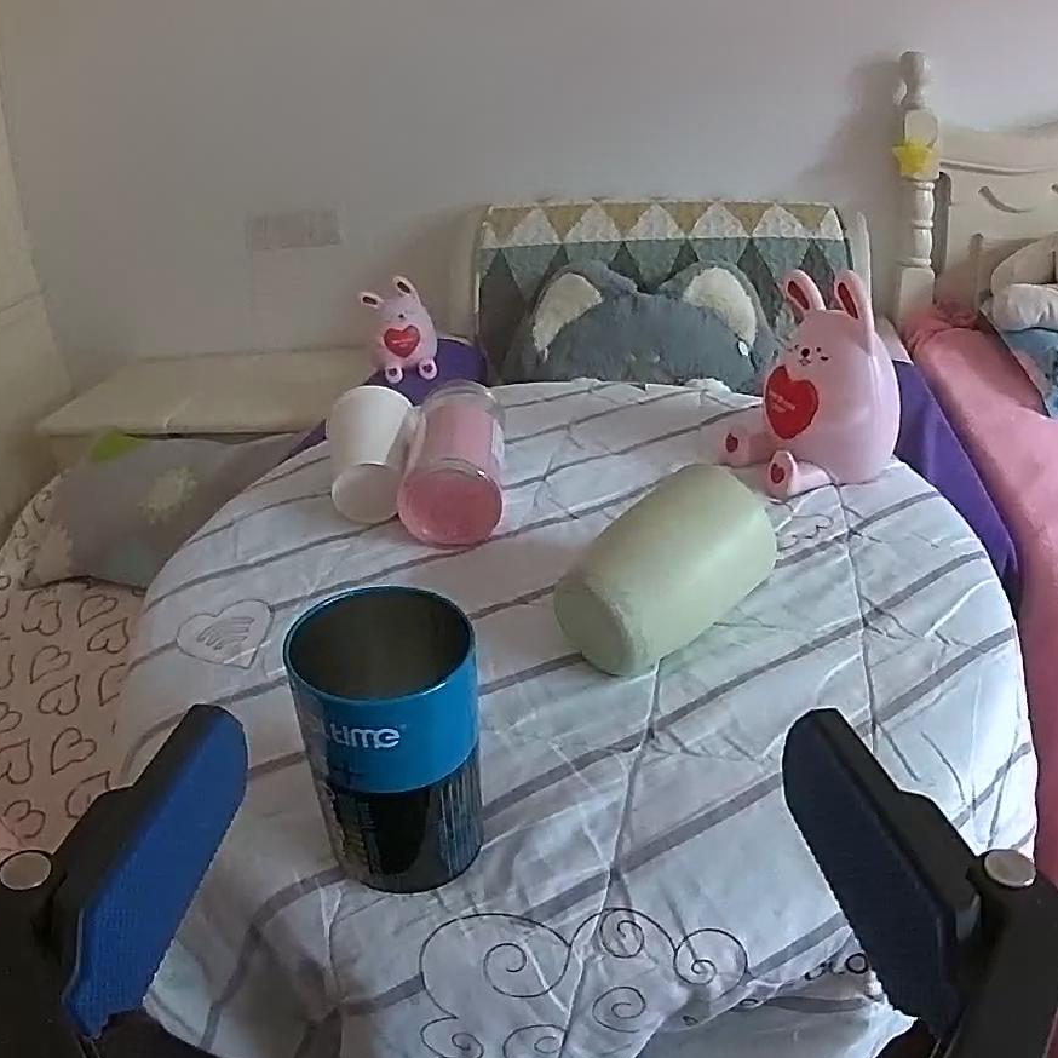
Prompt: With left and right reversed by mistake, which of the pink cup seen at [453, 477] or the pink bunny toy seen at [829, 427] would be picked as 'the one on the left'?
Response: The pink bunny toy.

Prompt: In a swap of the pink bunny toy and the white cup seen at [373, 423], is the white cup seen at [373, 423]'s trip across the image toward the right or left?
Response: Right.

